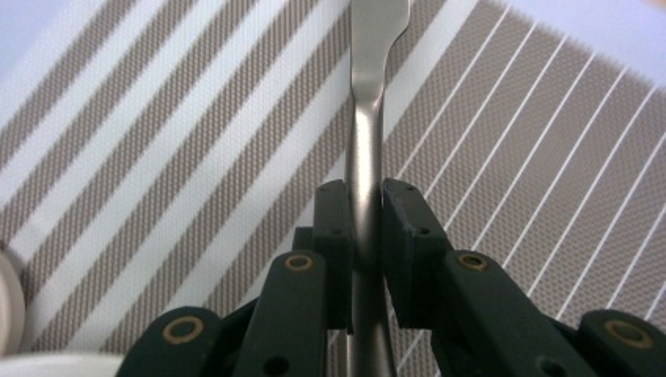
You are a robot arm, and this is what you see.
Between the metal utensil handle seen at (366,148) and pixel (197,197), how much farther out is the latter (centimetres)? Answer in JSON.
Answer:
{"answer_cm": 2.5}
